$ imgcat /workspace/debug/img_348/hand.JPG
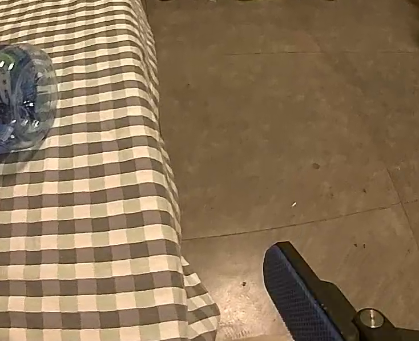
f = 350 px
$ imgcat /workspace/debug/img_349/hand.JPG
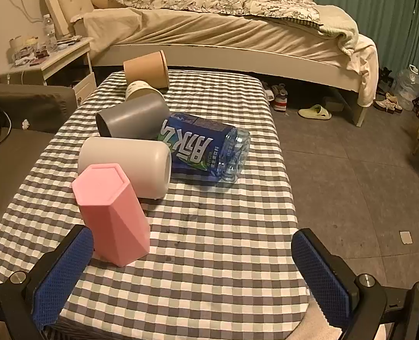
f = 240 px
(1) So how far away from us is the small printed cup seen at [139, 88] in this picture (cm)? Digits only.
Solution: 35.6
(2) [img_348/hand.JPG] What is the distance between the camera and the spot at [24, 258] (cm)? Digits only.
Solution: 17.8
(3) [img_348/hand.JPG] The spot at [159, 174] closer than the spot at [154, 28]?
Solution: Yes
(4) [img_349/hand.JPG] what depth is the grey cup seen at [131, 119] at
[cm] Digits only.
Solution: 31.7
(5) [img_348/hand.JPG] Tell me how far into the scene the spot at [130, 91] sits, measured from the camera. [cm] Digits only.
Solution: 25.9
